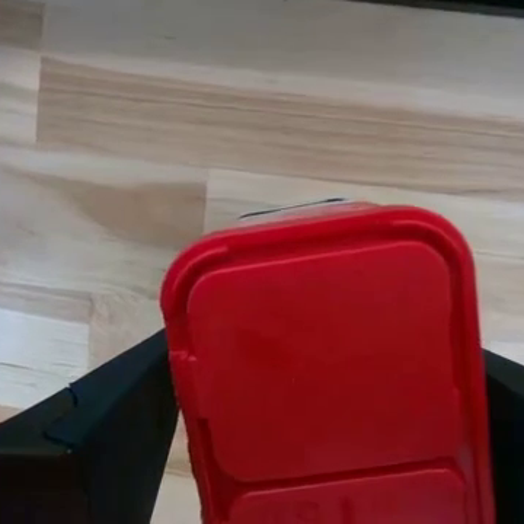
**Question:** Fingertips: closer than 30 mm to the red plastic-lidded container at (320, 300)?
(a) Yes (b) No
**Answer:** b

